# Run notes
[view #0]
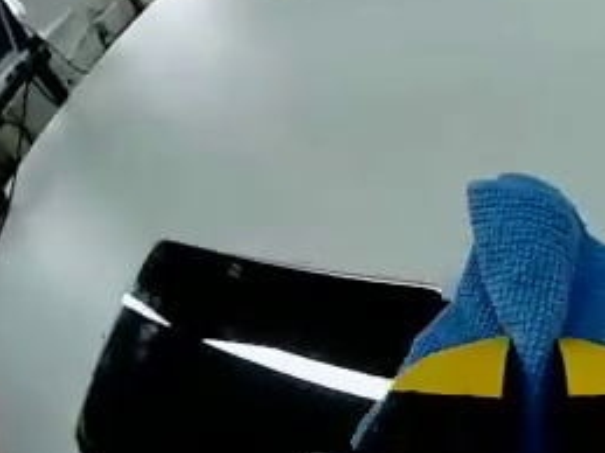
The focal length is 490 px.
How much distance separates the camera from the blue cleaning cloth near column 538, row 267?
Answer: Looks like 102mm.
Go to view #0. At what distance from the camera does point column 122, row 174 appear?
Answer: 453mm or so.
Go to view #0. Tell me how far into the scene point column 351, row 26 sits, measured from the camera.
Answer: It's 386mm away.
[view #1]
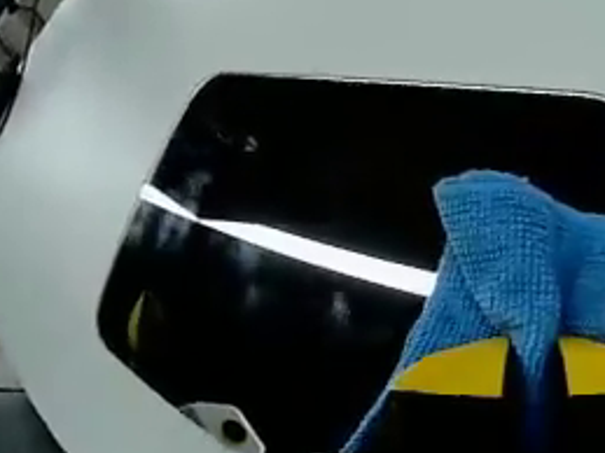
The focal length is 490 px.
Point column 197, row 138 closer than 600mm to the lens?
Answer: yep
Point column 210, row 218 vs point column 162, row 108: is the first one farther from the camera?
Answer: nope
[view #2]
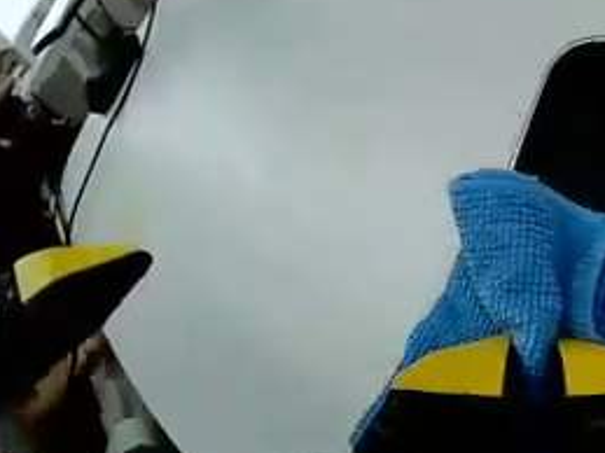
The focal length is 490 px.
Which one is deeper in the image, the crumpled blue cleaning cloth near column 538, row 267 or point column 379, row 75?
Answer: Point column 379, row 75.
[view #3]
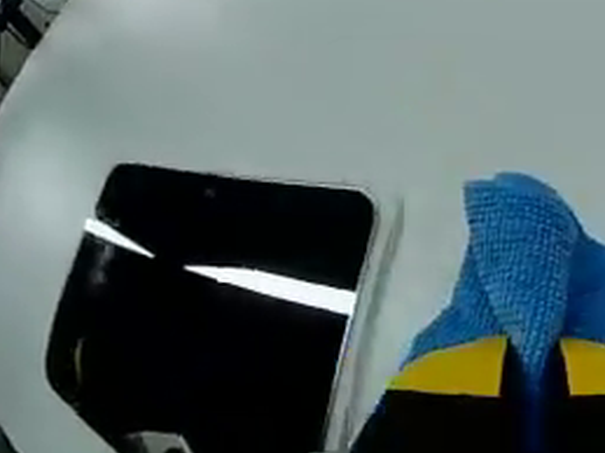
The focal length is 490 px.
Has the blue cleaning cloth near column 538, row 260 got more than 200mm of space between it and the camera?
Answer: nope
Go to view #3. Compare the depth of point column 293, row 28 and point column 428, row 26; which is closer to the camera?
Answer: The nearer one is point column 428, row 26.
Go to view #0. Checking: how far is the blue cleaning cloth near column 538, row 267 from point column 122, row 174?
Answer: Around 422mm.
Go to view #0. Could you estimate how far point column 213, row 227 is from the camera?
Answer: About 319mm from the camera.
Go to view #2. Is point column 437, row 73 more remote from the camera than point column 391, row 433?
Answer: yep
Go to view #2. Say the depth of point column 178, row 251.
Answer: About 297mm.
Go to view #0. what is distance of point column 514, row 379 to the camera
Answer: Maybe 95mm.
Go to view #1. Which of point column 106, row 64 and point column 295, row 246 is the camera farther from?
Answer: Point column 106, row 64 is further.
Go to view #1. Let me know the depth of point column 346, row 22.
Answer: 238mm.
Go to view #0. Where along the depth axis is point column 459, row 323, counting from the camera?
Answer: It's about 114mm away.
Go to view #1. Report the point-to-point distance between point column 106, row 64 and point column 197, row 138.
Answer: It's about 211mm.
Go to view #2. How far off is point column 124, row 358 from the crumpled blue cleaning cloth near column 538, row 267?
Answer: About 287mm.
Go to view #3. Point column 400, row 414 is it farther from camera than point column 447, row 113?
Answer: nope
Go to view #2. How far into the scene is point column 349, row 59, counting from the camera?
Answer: Maybe 247mm.
